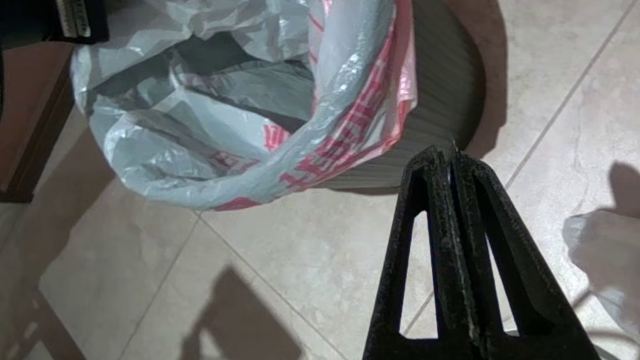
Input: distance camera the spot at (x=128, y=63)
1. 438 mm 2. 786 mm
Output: 1
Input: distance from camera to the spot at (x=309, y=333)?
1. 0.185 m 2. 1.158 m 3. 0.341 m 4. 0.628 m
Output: 4
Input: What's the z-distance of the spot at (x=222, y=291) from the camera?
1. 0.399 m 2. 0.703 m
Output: 2
